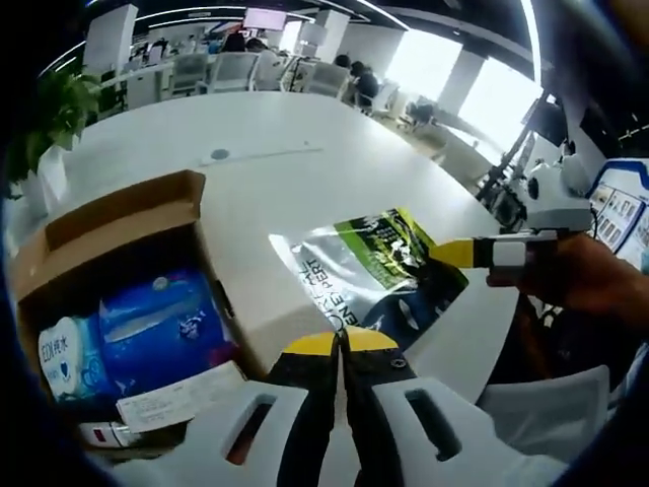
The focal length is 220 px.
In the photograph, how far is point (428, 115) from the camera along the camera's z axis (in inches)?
144.25

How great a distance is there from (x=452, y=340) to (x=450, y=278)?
0.131 metres

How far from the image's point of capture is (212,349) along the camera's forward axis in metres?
0.121

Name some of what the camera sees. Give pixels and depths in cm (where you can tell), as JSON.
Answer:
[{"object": "open cardboard shoe box", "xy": [122, 218]}, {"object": "round grey cap", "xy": [219, 154], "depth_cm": 36.6}, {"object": "soft silver-and-green bag", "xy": [380, 269], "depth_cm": 17.3}, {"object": "white paper slip", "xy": [177, 396]}, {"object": "white table", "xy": [304, 142], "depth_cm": 49.1}]

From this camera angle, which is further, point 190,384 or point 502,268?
point 502,268

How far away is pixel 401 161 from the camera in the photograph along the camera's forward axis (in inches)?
23.06

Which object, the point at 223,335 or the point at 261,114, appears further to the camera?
the point at 261,114

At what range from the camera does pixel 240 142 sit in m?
0.416

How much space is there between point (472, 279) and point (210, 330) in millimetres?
407

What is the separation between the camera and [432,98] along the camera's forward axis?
3.742 meters

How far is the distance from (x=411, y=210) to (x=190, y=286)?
400mm

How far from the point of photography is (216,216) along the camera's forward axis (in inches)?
10.62

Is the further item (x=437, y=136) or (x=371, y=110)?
(x=437, y=136)

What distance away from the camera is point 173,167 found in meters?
0.306

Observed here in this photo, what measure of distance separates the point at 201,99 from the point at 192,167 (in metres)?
0.529

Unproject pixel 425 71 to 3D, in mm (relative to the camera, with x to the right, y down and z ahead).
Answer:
(2097, -3764, 3507)

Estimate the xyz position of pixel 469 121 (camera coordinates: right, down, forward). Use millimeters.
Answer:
(2865, -2434, 3408)

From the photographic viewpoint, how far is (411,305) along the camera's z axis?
0.156m
